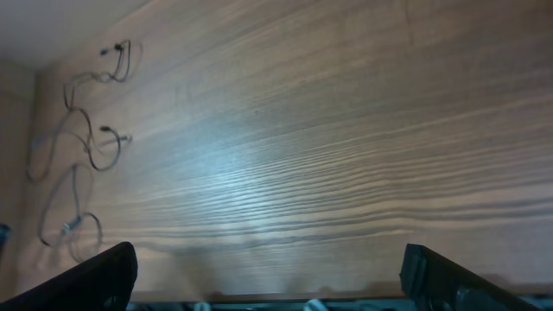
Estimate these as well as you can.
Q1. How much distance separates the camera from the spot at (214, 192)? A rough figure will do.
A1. 54 centimetres

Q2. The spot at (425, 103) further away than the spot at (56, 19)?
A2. no

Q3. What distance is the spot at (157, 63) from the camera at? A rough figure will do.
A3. 68 centimetres

